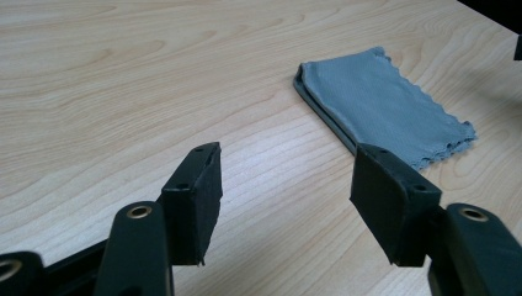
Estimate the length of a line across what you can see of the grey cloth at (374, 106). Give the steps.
Physical size ≈ 12.3 cm
Opposite edges: (320, 60), (436, 159)
Size in the image = √((436 − 320)² + (159 − 60)²) = 153 px
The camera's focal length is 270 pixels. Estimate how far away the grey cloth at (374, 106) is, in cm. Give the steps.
Depth = focal length × physical size ÷ size in the image = 270 × 12.3 ÷ 153 = 21.7 cm
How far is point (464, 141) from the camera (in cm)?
21.8
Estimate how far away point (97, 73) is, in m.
0.188
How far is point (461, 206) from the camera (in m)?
0.065
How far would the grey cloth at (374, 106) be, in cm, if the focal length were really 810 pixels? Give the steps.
Depth = focal length × physical size ÷ size in the image = 810 × 12.3 ÷ 153 = 65.1 cm
